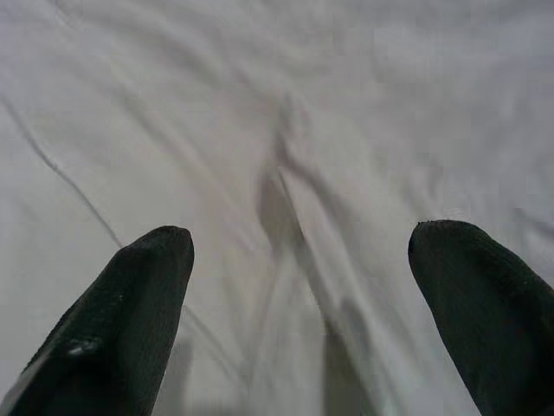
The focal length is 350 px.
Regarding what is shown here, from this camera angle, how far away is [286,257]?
22.5cm

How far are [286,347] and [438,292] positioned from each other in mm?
128

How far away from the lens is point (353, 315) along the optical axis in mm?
189

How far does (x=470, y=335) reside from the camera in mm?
74

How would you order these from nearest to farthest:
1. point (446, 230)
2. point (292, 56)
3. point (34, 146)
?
point (446, 230) < point (34, 146) < point (292, 56)

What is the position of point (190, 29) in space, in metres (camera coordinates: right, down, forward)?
(-0.090, -0.180, 0.353)

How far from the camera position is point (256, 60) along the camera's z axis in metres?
0.336

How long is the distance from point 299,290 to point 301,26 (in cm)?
28.2

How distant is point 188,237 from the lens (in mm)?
104

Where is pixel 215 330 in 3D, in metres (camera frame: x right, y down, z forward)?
(-0.039, 0.074, 0.213)

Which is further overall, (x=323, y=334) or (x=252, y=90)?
(x=252, y=90)

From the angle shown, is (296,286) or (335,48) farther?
(335,48)

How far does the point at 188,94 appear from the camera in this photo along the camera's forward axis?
0.310m

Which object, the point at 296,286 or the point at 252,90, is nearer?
the point at 296,286

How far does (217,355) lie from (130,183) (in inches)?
5.61

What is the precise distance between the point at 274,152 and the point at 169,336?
202 millimetres

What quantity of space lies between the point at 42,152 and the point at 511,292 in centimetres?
32.0

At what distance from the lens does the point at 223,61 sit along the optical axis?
0.333 m

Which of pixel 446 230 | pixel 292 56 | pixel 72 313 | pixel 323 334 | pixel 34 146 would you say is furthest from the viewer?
pixel 292 56

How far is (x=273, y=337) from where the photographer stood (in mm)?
203

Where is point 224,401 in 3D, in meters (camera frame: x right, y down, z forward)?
(-0.031, 0.107, 0.193)

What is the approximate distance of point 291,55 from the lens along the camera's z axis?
1.115 ft

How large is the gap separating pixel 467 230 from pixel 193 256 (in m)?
0.078
